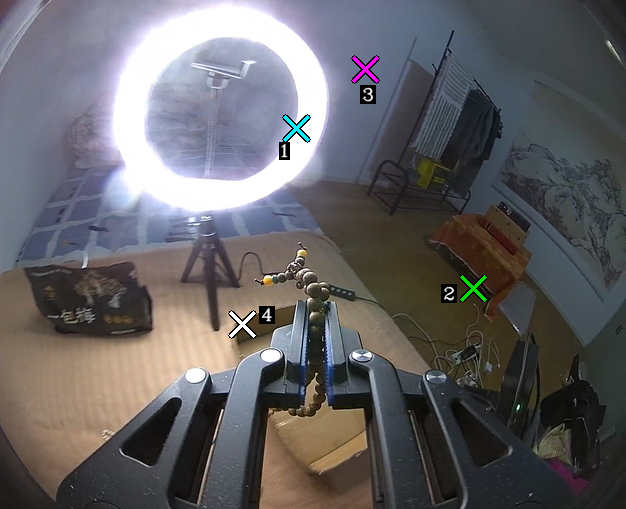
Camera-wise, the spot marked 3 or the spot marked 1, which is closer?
the spot marked 1
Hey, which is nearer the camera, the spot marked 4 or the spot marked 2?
the spot marked 4
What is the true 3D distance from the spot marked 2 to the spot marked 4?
1.61 metres
